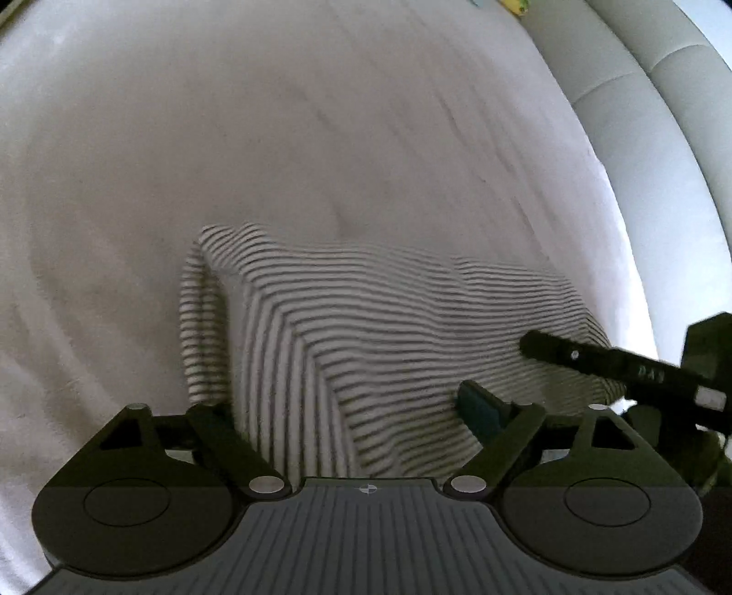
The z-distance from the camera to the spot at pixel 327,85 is 15.8 centimetres.
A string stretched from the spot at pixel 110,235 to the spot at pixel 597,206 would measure 51.5 centimetres.
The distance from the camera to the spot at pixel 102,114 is 9.1 centimetres.
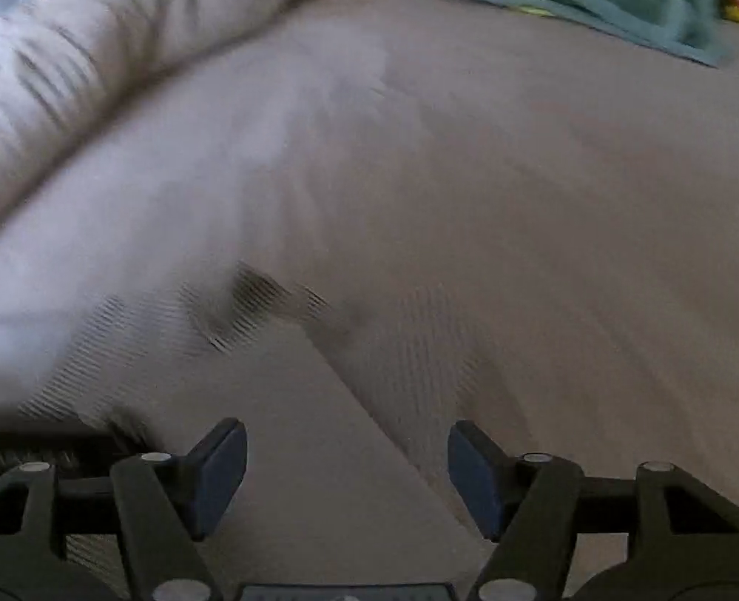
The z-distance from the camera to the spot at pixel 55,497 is 7.4 centimetres.
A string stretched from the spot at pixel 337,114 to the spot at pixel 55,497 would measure 51.2 centimetres.
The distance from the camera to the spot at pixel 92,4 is 54.8 centimetres.
